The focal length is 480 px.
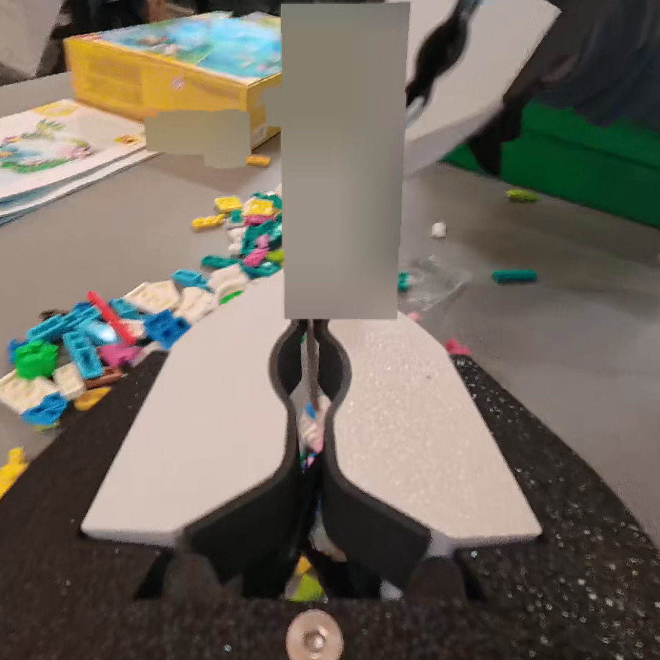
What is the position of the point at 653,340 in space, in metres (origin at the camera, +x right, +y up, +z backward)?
(0.202, -0.005, -0.312)

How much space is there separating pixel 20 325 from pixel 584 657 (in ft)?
0.841

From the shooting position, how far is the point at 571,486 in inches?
2.86

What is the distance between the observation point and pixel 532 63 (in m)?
0.178

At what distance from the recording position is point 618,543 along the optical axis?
6.6cm

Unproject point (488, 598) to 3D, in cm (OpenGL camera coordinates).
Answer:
(1.9, -3.2, -6.0)

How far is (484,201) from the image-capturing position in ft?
1.421

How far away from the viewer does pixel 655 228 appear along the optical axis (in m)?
0.446

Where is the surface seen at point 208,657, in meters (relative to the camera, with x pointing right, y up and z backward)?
(-0.012, -0.033, -0.049)

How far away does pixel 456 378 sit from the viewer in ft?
0.300

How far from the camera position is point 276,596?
0.162 m

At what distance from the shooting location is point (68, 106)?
1.444 feet

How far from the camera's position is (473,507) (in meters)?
0.070
